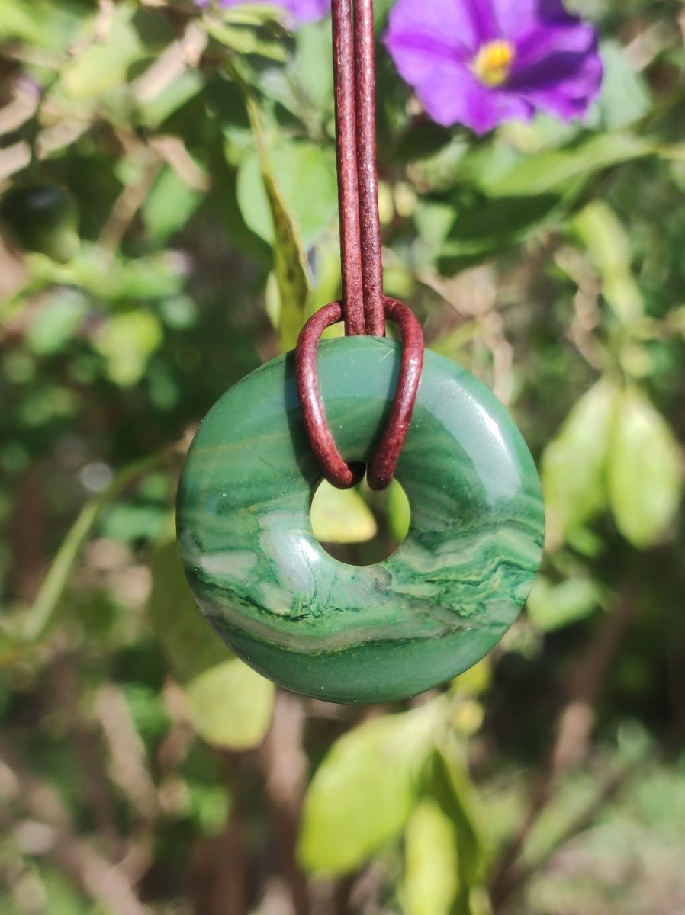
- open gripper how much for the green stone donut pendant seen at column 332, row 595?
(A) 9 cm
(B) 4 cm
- B
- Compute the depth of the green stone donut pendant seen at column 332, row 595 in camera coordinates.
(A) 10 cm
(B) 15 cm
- B
